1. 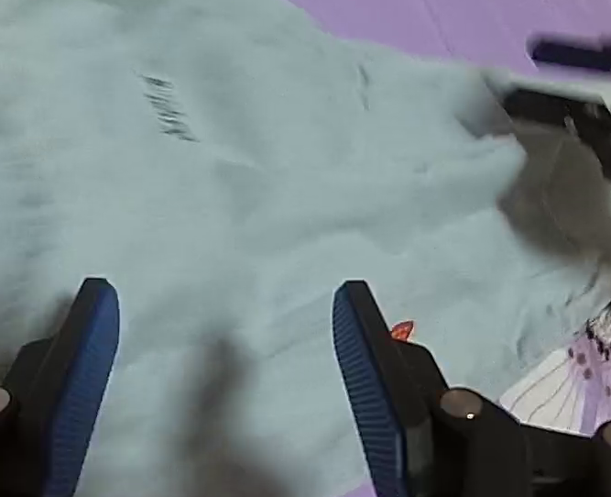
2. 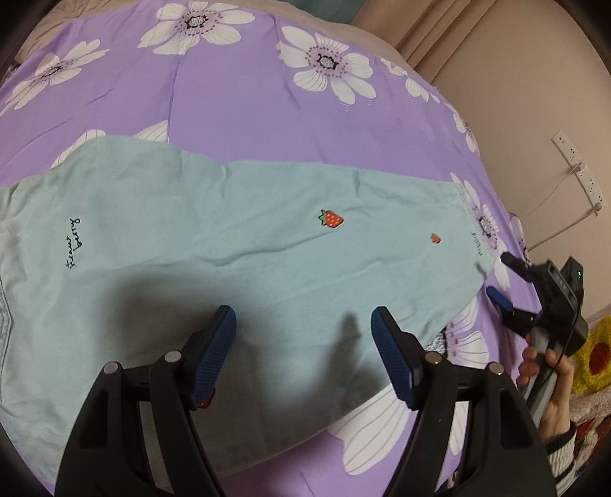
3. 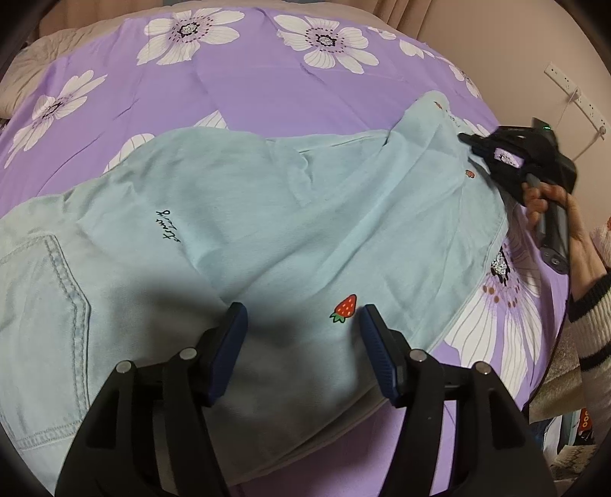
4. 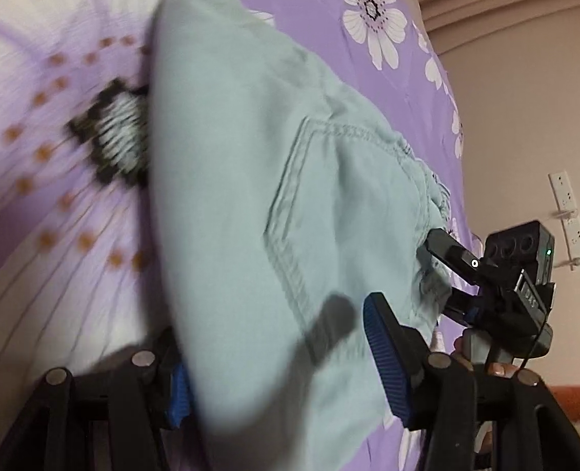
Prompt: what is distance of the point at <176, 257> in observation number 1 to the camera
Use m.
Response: Approximately 0.172 meters.

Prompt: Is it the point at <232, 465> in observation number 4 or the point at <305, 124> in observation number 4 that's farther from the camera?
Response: The point at <305, 124> in observation number 4.

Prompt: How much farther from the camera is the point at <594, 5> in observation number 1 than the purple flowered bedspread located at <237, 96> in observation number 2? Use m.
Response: 0.369 meters.

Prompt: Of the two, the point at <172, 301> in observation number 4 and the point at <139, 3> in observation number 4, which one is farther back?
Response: The point at <139, 3> in observation number 4.

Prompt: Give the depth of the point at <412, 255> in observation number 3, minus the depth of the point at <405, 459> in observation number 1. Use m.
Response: 0.064 meters.

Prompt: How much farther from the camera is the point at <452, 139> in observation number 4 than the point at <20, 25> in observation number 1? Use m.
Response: 0.583 meters.

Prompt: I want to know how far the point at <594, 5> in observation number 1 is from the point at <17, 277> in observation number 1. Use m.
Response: Approximately 0.706 meters.

